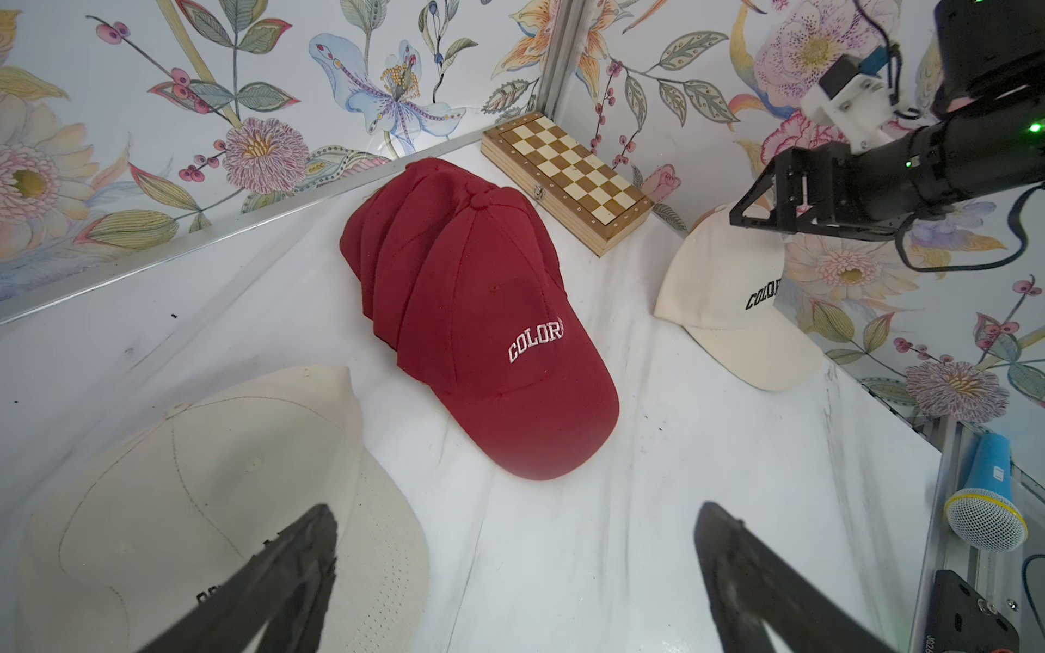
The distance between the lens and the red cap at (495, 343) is 29.9 centimetres.
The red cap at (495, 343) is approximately 16.7 centimetres in width.
